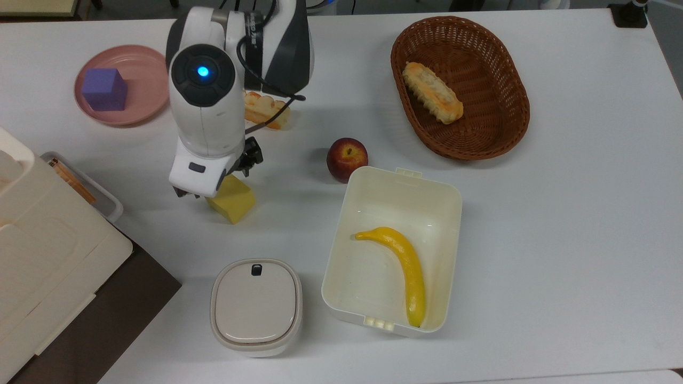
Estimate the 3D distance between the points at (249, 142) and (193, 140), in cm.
17.2
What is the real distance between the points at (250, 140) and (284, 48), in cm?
21.6
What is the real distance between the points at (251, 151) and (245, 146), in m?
0.015
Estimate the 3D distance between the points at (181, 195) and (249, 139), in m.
0.144
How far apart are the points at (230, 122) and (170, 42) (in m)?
0.129
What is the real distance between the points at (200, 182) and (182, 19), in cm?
20.7
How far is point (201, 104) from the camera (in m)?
0.527
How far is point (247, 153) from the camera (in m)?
0.782
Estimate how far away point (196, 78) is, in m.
0.523
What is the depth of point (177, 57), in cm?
52.7
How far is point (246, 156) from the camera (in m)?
0.818
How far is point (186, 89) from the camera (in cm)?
52.0
